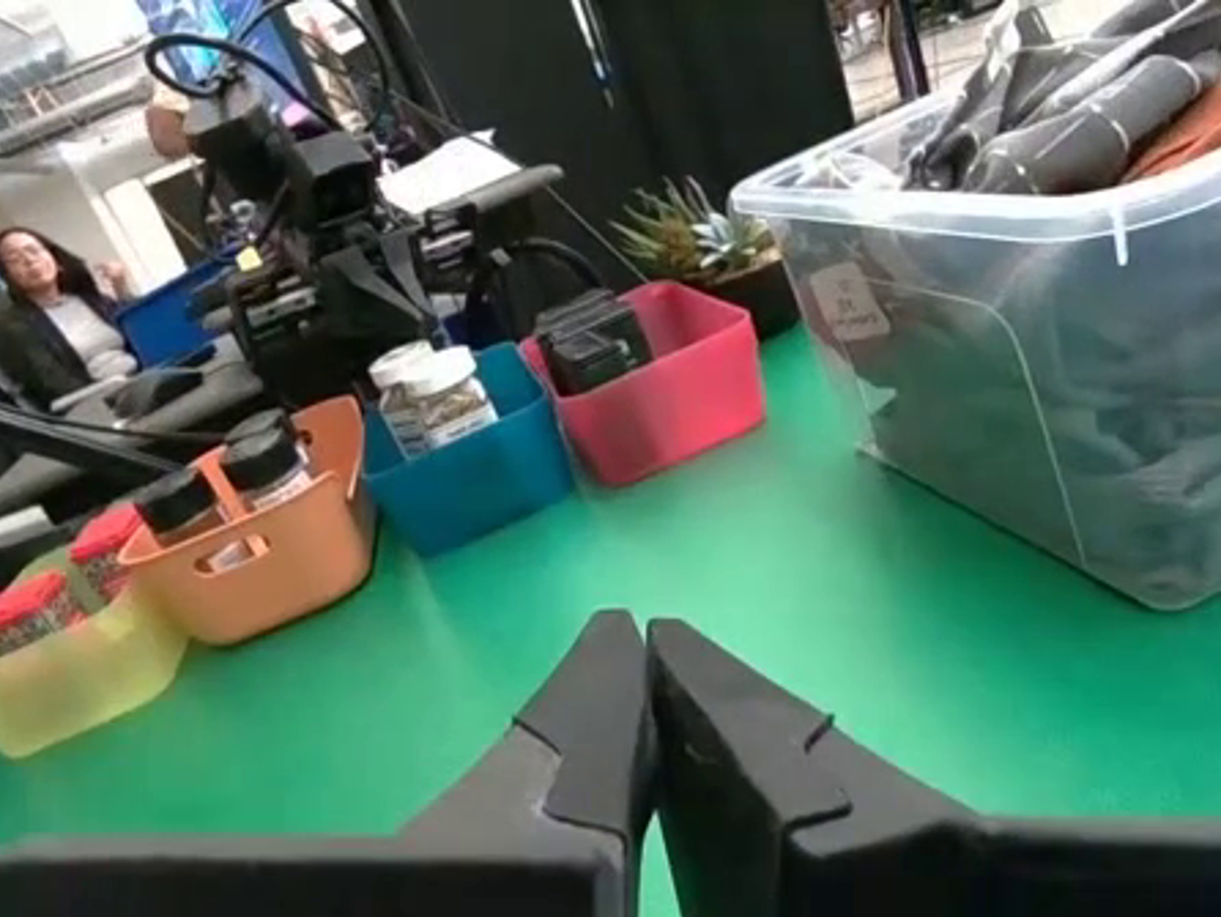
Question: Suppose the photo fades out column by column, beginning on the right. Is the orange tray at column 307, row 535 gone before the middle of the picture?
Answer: no

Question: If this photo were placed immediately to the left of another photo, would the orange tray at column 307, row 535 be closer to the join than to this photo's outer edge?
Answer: no

